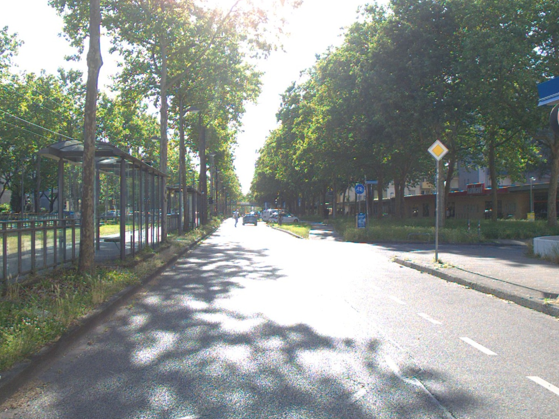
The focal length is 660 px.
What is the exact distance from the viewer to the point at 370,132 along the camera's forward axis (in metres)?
42.9

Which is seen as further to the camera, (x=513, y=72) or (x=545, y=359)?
(x=513, y=72)

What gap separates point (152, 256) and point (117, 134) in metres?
57.8

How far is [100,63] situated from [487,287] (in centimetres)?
859

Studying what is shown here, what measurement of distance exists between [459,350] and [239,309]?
4.07 meters

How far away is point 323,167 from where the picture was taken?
58.8 m

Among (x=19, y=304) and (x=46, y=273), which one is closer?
(x=19, y=304)

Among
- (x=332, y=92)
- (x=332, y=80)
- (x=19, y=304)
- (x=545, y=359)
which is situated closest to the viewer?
(x=545, y=359)

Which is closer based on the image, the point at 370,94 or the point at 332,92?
the point at 370,94

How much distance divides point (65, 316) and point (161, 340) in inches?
47.0

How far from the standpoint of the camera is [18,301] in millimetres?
8905

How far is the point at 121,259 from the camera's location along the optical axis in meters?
15.8

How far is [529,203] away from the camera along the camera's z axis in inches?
2953

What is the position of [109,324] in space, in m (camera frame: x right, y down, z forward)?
(-2.31, 1.50, 8.88)

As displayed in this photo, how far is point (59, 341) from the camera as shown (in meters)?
6.92

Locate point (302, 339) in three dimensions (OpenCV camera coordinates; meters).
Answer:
(0.28, 1.52, 8.11)

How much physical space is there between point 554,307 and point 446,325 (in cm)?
234

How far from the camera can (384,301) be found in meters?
11.6

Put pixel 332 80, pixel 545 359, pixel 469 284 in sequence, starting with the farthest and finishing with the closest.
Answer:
1. pixel 332 80
2. pixel 469 284
3. pixel 545 359

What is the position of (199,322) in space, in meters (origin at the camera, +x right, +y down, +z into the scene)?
(-1.12, 1.51, 9.22)

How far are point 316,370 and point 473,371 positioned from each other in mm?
1621

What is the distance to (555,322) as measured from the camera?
9.72 m

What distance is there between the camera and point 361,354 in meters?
7.35
